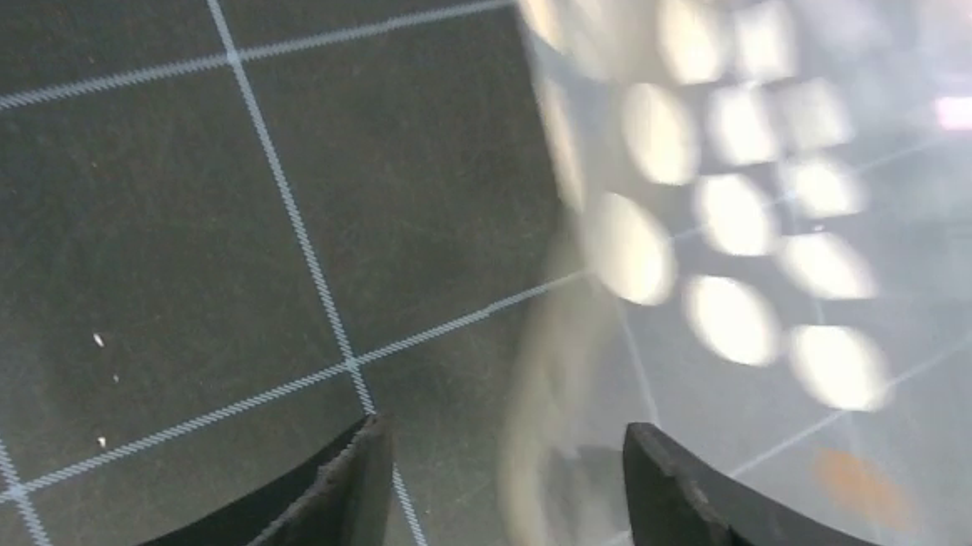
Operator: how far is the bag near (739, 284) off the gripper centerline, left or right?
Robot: Right by 4.0 in
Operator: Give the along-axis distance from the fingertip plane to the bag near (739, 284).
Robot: 5.1 in
